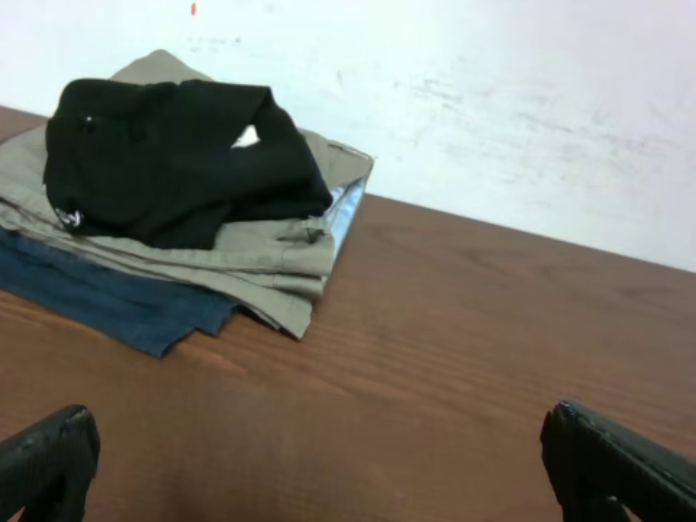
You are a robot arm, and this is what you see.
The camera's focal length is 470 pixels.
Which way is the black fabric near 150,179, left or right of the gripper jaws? Left.
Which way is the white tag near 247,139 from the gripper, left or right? Left.
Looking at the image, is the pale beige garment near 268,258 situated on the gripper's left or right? Left.
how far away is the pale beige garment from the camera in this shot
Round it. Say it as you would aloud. Thirty-four centimetres.
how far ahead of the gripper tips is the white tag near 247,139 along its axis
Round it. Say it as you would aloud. Thirty-five centimetres.
